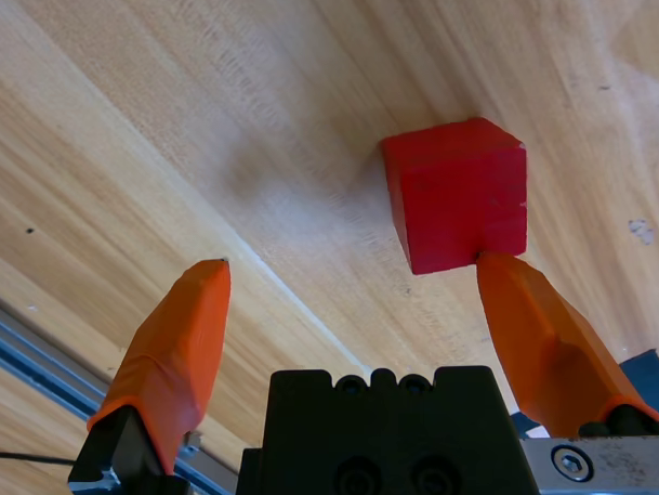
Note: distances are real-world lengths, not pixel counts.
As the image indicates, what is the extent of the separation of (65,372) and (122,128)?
13.1 centimetres

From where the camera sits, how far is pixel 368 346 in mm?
220

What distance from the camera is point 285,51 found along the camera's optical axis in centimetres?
15.1

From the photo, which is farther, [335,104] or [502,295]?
[335,104]

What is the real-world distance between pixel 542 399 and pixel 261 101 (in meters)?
0.132

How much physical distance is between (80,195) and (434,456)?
171mm

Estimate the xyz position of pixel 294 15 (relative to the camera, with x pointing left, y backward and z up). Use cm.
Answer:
(1.2, -14.5, 8.0)

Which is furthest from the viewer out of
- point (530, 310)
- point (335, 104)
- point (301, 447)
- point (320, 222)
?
point (320, 222)

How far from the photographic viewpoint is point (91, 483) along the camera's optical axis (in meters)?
0.069

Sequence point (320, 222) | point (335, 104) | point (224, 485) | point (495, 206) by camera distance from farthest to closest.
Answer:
point (224, 485) > point (320, 222) > point (335, 104) > point (495, 206)

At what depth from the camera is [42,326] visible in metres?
0.207

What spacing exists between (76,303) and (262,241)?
9.7 cm

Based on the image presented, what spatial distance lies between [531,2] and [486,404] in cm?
14.0

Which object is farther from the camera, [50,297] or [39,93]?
[50,297]

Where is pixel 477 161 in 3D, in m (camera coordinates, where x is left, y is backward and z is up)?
(-0.046, -0.131, 0.026)

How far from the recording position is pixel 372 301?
0.206m

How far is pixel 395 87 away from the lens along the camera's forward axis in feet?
0.517

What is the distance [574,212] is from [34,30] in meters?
0.221

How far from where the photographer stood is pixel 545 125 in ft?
0.544

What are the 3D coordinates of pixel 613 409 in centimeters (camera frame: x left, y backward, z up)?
(-5.6, -8.3, -3.2)

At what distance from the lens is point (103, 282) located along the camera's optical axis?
0.196m

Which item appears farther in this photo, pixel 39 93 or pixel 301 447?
pixel 39 93

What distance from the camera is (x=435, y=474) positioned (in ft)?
0.213
